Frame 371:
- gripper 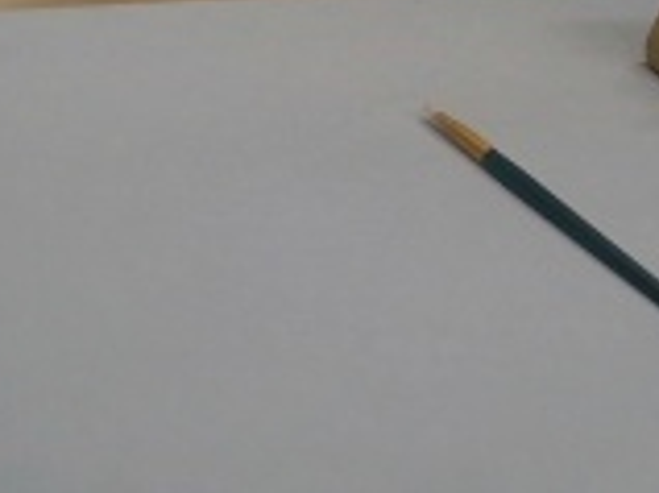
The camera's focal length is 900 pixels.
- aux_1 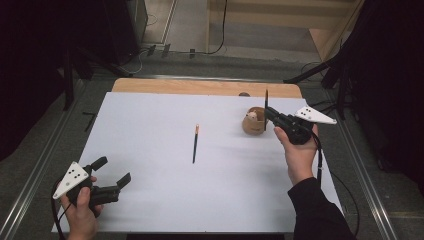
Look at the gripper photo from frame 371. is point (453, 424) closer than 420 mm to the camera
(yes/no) Yes
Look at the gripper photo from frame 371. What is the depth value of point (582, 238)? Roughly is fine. 318 mm
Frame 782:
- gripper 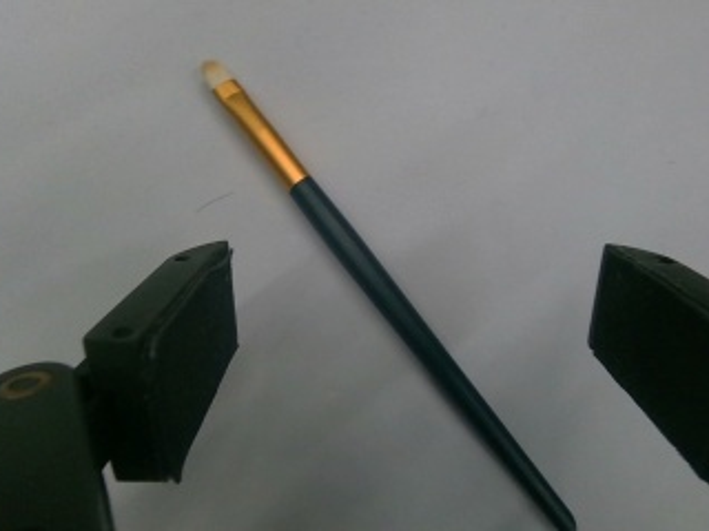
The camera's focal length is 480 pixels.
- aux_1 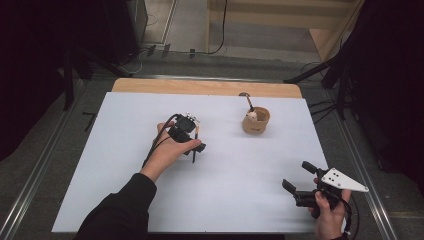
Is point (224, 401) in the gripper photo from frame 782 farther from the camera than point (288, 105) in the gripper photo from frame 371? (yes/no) No
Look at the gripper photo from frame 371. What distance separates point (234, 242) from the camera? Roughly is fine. 285 mm
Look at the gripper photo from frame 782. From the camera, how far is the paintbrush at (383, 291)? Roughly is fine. 121 mm
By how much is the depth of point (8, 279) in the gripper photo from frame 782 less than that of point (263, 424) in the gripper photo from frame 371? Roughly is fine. 98 mm
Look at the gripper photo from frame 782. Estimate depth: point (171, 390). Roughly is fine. 72 mm
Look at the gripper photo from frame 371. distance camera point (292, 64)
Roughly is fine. 412 mm
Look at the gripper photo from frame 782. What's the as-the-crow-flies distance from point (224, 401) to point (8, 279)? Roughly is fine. 63 mm
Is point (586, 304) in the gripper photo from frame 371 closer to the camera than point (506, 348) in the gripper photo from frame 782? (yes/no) No
